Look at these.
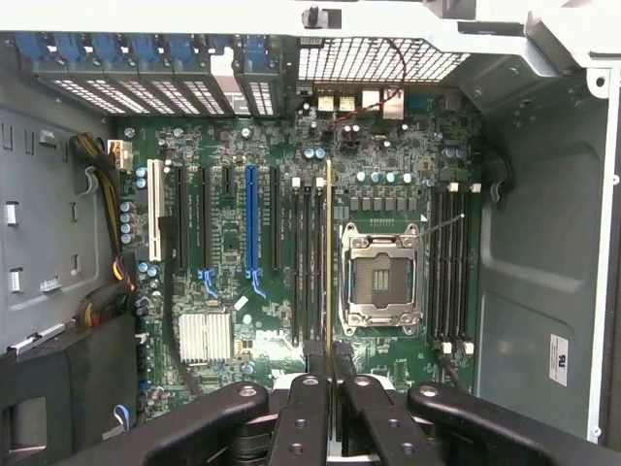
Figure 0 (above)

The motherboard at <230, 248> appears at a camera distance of 13.5 inches.
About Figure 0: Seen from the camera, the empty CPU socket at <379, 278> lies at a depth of 13.7 inches.
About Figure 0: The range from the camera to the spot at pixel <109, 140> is 12.2 inches.
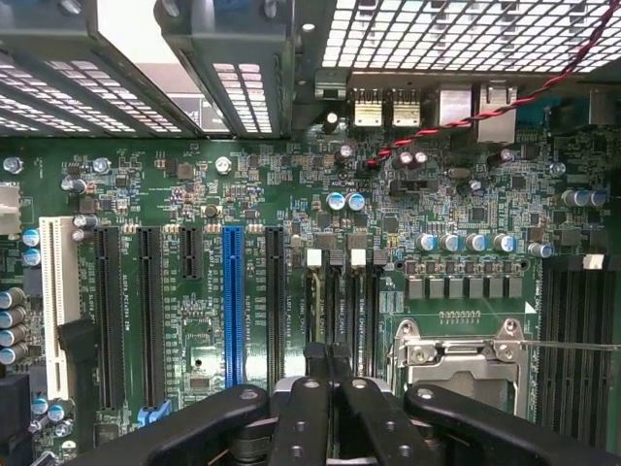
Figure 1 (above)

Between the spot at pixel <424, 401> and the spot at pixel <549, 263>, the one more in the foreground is the spot at pixel <424, 401>.
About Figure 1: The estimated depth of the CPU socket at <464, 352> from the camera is 7.8 inches.
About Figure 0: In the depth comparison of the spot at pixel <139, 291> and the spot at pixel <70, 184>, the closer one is the spot at pixel <70, 184>.
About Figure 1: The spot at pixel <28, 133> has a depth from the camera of 7.0 inches.
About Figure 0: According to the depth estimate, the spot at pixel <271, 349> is 13.8 inches from the camera.
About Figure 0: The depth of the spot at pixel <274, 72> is 8.9 inches.
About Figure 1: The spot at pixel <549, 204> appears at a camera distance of 7.8 inches.
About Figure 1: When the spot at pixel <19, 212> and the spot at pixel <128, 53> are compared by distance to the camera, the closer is the spot at pixel <128, 53>.
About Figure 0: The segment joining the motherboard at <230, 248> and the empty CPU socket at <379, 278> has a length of 5.4 inches.
